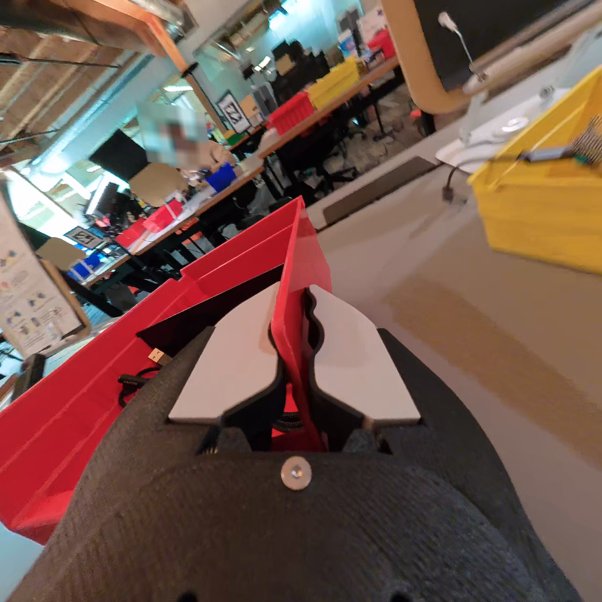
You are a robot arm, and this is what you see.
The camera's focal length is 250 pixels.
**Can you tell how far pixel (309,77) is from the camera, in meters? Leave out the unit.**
2.12

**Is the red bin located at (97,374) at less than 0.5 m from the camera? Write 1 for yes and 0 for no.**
1

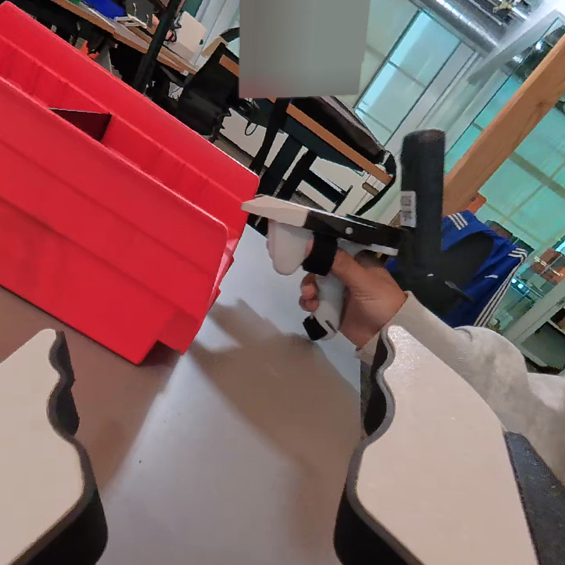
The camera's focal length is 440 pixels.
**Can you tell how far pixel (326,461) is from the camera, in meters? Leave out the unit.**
0.29

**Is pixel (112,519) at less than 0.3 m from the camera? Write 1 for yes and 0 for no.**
1

